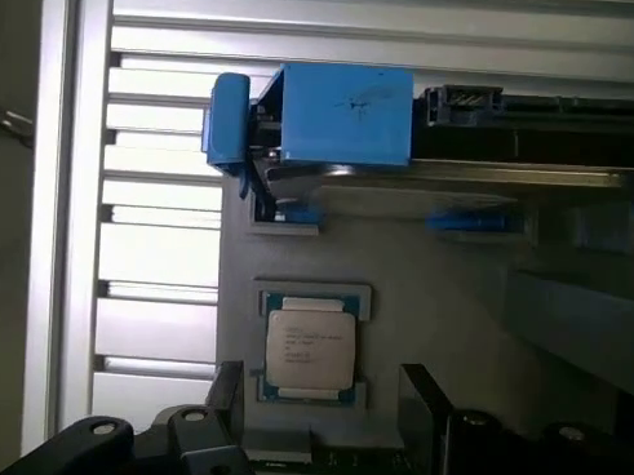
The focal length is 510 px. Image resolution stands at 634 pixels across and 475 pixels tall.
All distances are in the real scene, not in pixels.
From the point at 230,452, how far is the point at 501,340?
0.205 metres

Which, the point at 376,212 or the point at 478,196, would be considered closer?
the point at 478,196

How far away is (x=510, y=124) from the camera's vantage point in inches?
4.27

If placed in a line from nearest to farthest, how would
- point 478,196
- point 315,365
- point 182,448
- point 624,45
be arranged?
point 182,448, point 478,196, point 315,365, point 624,45

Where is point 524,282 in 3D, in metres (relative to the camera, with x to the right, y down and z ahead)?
(0.095, 0.021, 0.241)

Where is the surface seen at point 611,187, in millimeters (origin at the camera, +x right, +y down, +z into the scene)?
(66, -11, 118)

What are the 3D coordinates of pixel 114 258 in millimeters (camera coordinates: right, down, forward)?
(-106, 11, 259)

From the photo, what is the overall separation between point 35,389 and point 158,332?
7.2 cm

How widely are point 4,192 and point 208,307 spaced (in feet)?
3.247

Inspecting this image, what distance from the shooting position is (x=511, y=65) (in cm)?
26.5

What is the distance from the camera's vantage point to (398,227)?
0.844 feet

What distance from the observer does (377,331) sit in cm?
25.8

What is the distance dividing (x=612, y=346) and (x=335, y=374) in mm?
118

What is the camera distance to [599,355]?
17.7 cm

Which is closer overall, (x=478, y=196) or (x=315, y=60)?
(x=478, y=196)

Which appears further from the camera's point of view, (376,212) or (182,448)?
(376,212)

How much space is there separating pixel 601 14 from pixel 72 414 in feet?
1.126

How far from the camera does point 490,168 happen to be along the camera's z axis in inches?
4.34

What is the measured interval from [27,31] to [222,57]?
0.985 metres

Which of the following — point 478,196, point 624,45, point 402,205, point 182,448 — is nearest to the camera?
point 182,448

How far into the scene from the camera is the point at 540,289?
22.6cm

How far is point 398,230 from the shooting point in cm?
25.7

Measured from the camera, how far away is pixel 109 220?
0.261 m
